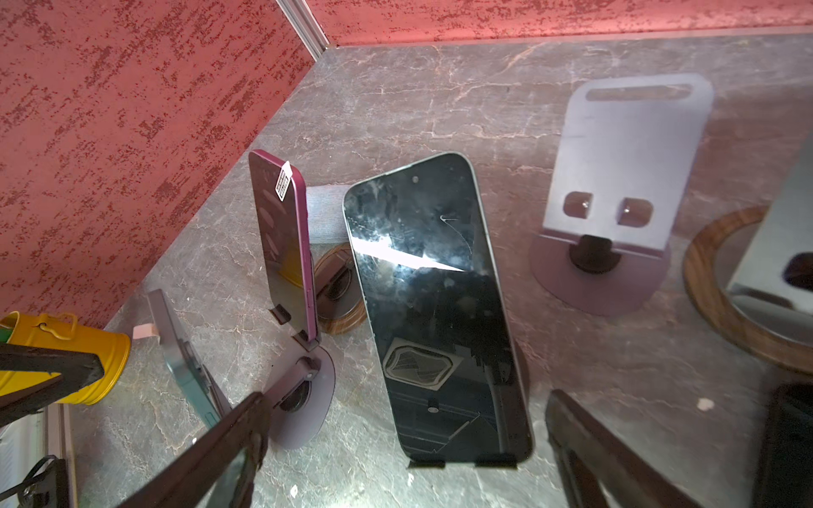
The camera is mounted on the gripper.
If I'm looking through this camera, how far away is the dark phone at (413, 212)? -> 5.6 inches.
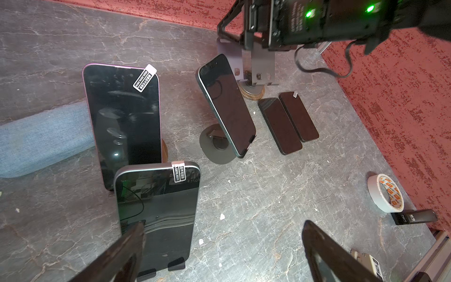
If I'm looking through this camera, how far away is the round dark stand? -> 12.7 inches.
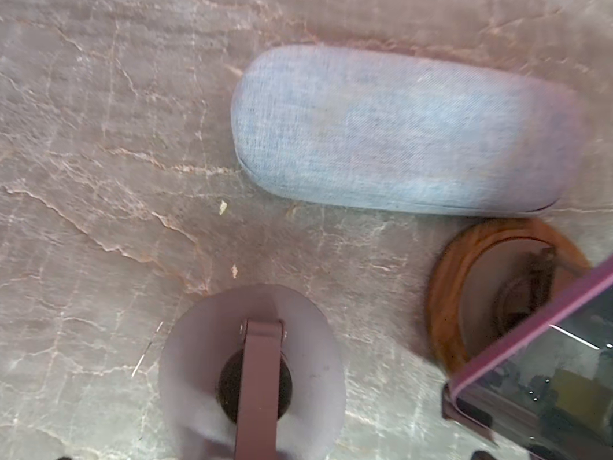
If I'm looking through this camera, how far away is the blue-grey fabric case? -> 6.6 inches.
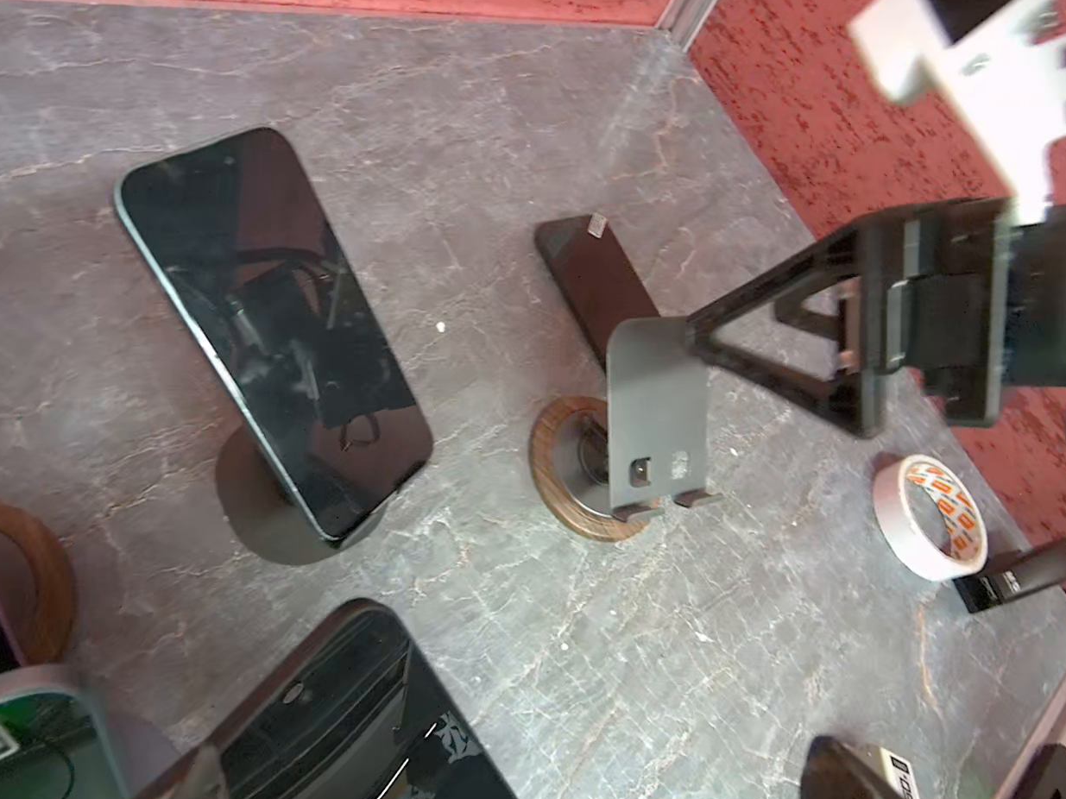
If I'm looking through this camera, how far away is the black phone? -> 8.3 inches.
